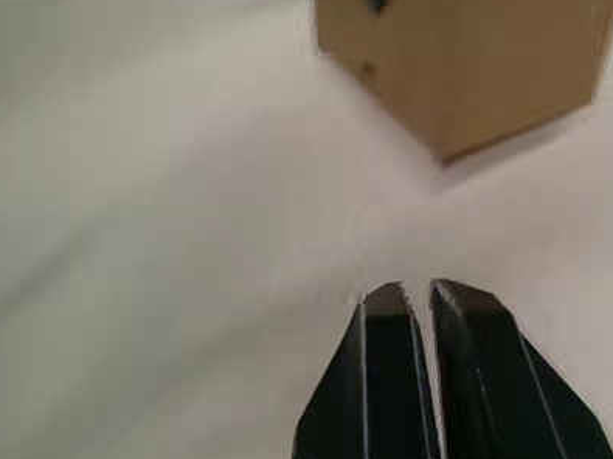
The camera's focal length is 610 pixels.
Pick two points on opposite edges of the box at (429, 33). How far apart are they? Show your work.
True size ≈ 11.9 cm
Opposite edges: (317, 33), (610, 33)
Apparent size = 610 - 317 = 293 px
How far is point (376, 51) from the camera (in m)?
0.237
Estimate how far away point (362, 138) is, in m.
0.270
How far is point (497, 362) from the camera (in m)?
0.072
